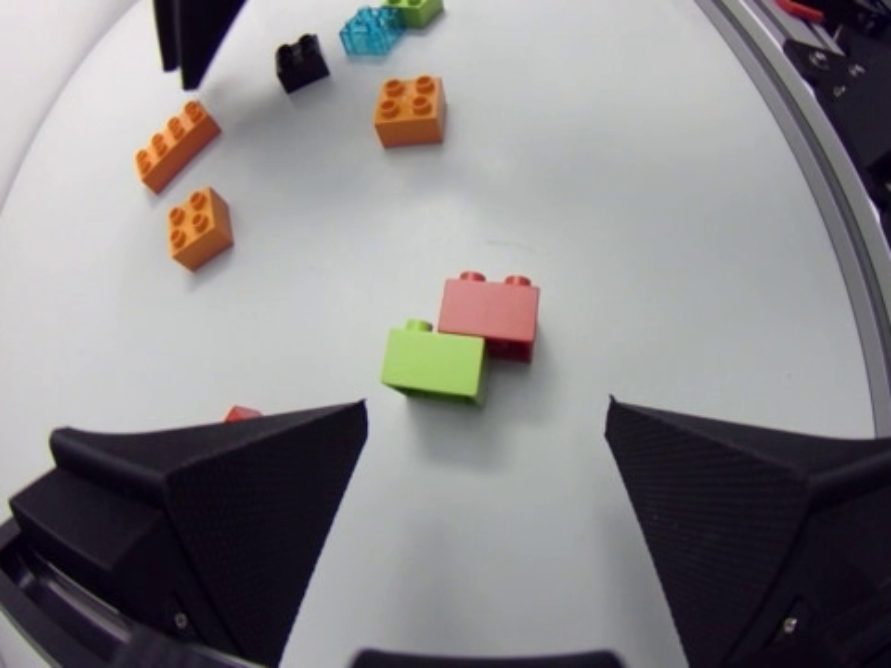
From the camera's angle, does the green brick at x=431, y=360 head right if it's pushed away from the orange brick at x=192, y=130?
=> yes
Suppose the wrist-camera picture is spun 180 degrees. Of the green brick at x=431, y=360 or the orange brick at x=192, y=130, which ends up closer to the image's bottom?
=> the orange brick
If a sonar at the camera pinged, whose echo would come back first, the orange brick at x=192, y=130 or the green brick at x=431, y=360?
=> the green brick
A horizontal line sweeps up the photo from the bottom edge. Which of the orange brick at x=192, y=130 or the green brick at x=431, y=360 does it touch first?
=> the green brick
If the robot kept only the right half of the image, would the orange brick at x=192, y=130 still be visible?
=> no
